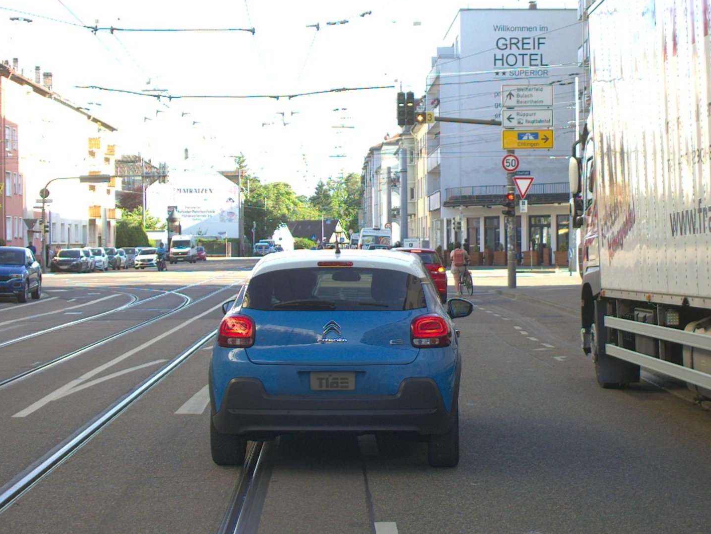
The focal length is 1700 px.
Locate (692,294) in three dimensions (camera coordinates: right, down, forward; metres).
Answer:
(2.61, 0.21, 13.16)

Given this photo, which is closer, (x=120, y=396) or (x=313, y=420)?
(x=313, y=420)

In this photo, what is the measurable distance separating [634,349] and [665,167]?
9.78ft

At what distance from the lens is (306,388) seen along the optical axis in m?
10.8

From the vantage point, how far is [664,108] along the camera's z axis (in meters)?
14.0

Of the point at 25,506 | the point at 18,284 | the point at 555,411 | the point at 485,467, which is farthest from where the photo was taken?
the point at 18,284

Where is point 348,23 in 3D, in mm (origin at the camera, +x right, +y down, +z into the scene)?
(-134, -4610, 32600)

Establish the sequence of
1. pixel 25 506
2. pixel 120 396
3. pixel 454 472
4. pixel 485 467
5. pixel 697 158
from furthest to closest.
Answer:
1. pixel 120 396
2. pixel 697 158
3. pixel 485 467
4. pixel 454 472
5. pixel 25 506

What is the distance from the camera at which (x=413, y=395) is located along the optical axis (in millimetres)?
10819

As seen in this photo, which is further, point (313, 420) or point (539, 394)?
point (539, 394)

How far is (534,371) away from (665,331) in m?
5.98

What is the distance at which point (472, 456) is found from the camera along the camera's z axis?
12.6 meters

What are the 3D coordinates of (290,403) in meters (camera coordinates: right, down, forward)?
(-0.41, 0.86, 10.81)

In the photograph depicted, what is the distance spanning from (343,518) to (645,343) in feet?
24.8

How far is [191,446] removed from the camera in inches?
513

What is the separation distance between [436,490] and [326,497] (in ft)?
2.53

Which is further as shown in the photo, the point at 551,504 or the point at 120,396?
the point at 120,396

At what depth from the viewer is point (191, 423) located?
14.7 m

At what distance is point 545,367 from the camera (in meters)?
21.6

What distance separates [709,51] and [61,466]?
17.8 ft

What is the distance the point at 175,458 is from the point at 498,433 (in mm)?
3168

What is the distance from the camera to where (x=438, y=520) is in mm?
9653

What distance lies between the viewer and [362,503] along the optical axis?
1024 cm
